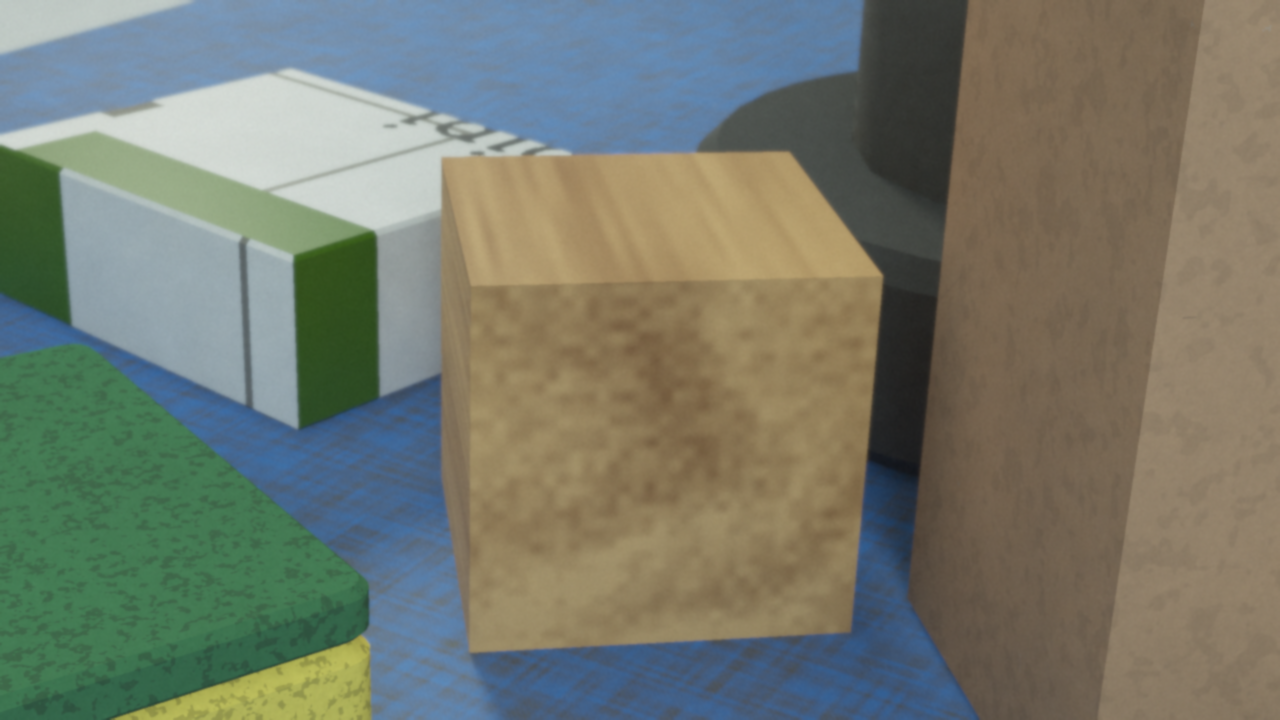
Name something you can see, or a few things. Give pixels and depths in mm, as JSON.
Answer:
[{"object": "box", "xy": [245, 236], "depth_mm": 308}]

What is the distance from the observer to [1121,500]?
20.1 centimetres

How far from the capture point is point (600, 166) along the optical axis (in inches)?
10.99

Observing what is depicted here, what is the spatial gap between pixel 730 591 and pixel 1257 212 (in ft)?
0.31

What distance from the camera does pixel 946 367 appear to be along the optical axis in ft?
0.82

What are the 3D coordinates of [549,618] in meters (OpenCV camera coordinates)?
(-0.011, 0.033, 0.255)

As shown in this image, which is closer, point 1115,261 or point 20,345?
point 1115,261

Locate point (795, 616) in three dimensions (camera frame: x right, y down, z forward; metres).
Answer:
(0.020, 0.033, 0.261)

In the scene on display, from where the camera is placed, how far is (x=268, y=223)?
31.4cm

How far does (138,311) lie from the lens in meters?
0.33

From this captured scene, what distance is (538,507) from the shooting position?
24.9 cm

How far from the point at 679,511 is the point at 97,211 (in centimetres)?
13.1

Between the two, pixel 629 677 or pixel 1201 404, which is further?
pixel 629 677

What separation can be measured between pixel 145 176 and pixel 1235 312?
0.654ft

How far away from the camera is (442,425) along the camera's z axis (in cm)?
29.5

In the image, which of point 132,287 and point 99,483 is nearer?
point 99,483

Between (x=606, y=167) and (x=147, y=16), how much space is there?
308 millimetres

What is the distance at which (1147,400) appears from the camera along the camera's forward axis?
7.66 inches
